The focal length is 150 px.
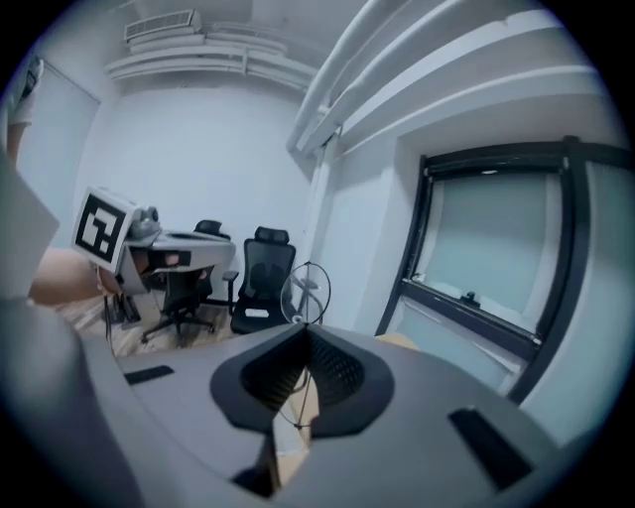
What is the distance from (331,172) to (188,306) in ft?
5.892

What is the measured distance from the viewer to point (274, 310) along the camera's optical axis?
116.9 cm

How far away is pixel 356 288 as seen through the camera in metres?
0.933

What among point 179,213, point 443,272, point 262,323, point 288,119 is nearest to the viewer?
point 443,272

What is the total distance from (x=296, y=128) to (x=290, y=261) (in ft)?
4.182

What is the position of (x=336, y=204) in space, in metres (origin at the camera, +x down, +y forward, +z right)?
(-0.459, 1.397, 0.245)

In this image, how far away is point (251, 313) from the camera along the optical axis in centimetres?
102.2

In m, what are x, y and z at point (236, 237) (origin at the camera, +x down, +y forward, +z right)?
(-0.162, 1.562, -0.835)

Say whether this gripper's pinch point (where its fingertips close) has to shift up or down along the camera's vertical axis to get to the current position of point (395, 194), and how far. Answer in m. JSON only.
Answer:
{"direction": "up", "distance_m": 0.396}

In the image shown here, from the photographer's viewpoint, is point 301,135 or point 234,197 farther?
point 234,197

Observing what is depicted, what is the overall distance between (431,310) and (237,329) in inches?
47.68

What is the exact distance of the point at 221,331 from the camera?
1313 millimetres

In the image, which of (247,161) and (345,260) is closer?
(345,260)

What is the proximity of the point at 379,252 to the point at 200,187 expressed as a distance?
1804mm

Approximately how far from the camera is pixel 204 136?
1.194m

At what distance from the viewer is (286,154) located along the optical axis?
5.094 feet

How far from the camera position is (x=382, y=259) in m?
0.855

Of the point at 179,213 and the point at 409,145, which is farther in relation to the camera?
the point at 179,213

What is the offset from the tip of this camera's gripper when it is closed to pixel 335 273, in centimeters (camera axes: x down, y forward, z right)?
(12.7, 114.1, 21.3)

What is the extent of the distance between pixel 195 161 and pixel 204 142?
23.7 cm

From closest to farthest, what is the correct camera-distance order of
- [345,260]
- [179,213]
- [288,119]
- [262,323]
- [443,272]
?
[443,272], [262,323], [345,260], [179,213], [288,119]

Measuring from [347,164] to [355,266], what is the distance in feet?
3.232

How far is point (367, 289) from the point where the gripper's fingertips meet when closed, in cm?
84.8

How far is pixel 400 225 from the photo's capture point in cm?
85.6

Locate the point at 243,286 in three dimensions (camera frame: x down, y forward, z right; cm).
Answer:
(31.6, 129.8, -62.9)

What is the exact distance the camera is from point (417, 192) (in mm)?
844

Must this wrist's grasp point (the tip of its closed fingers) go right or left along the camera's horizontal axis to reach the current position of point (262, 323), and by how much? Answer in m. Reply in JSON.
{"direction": "left", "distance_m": 0.329}
